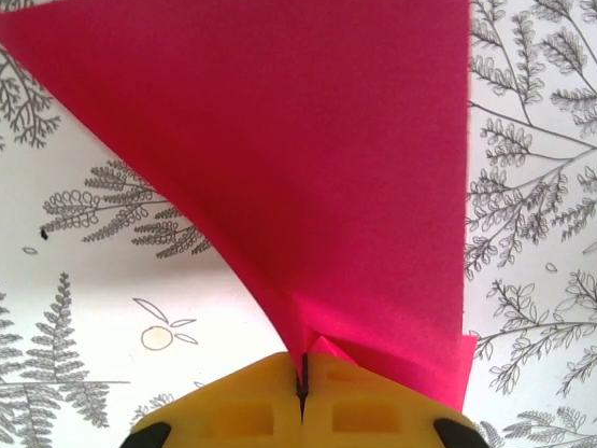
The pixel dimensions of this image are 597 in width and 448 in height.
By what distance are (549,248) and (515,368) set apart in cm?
4.7

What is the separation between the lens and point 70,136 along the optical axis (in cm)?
10.2

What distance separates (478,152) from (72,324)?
12.8 cm

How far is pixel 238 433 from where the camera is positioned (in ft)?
0.239

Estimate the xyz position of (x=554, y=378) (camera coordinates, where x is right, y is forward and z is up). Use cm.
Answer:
(9.9, 16.2, -6.0)

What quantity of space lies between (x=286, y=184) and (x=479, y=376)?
0.103 metres

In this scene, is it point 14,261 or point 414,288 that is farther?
point 414,288

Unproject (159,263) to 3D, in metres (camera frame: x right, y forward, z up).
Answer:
(-0.038, 0.115, -0.011)

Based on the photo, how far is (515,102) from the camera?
4.98 inches

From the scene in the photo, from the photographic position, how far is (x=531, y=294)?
0.485 ft

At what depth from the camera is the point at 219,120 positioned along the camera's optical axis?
0.342 feet

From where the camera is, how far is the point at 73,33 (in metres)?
0.094

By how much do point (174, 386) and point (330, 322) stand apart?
51mm

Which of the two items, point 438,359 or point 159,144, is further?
point 438,359

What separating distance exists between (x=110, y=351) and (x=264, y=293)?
47 mm

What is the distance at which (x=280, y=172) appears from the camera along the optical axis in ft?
0.364

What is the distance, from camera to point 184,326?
0.399ft

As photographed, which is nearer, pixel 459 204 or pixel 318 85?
pixel 318 85

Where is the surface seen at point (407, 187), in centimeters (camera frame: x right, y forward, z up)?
(3.1, 12.2, 1.0)

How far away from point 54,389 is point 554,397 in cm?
17.7

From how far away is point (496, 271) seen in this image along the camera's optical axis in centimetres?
14.2
